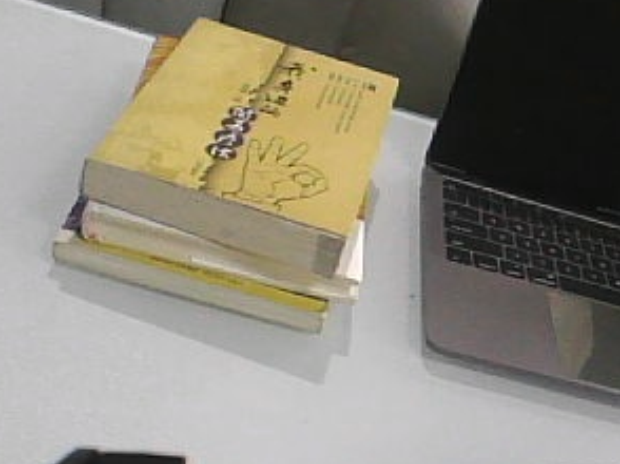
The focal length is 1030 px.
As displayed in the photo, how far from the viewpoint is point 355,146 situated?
0.632 meters

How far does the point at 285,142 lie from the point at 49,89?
0.640ft

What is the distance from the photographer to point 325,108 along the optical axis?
0.662 metres

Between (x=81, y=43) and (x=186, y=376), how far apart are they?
1.118ft

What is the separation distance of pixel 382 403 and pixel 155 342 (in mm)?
126

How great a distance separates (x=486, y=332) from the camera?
616 mm

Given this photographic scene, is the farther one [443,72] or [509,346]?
[443,72]

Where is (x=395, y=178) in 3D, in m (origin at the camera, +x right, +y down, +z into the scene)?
(0.062, -0.039, 0.753)

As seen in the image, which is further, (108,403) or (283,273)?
(283,273)

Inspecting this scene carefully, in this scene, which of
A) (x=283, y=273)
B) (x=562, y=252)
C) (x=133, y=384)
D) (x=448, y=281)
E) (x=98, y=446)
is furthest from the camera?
(x=562, y=252)

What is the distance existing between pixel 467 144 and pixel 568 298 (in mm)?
148

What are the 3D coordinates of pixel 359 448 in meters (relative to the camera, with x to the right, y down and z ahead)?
(0.025, 0.111, 0.523)

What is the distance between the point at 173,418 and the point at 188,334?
0.208 ft

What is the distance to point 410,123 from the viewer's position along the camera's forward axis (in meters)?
0.827

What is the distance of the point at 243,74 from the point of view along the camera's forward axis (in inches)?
26.52

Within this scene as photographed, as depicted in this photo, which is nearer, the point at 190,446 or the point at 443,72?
the point at 190,446

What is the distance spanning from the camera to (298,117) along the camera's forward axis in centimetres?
64.6

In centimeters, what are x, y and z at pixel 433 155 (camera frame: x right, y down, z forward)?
(9.1, -5.7, 76.0)

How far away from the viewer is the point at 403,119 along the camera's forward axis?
832 mm

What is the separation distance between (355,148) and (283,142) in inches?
1.79

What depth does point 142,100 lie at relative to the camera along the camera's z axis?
2.032ft

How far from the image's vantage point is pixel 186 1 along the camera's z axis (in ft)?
3.531

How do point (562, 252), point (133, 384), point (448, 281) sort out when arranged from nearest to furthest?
point (133, 384), point (448, 281), point (562, 252)
